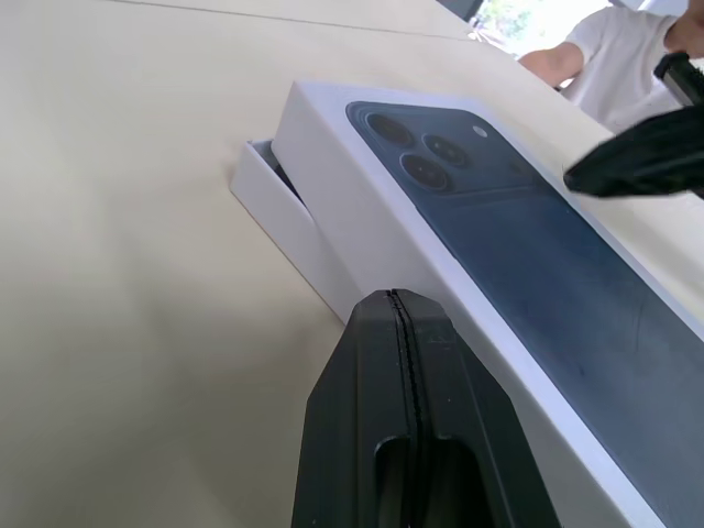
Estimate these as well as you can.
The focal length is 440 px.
distance from camera to the white box @ [265, 182]? (Unit: inches) Leave out the unit. 5.2
Can you see whether the spot at pixel [684, 165] or the spot at pixel [403, 147] is farther from the camera? spot at pixel [684, 165]
Between the spot at pixel [559, 262] and the spot at pixel [397, 198], which is nearer the lens? spot at pixel [397, 198]
Estimate, in the real 3D scene, the distance from the spot at pixel [528, 243] to the white box @ [265, 182]. (Unit: inches) Leave out the unit. 3.2
